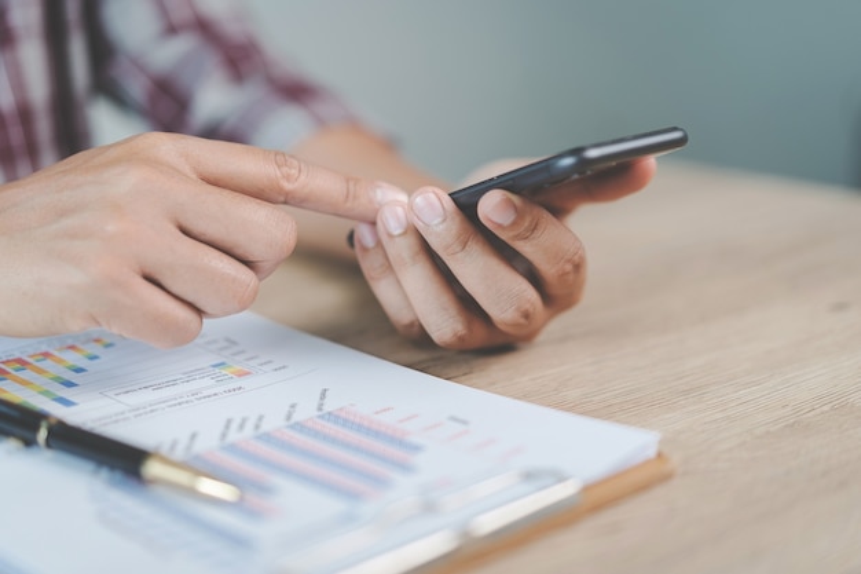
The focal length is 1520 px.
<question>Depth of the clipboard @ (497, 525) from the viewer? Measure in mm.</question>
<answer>528 millimeters.</answer>
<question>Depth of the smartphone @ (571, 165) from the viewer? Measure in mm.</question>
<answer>617 millimeters.</answer>
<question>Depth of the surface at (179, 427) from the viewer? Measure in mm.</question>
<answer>597 millimeters.</answer>
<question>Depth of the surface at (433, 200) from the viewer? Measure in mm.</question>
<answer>679 millimeters.</answer>
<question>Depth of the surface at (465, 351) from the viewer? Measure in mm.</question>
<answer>730 millimeters.</answer>
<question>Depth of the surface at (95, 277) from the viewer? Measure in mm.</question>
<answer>627 millimeters.</answer>
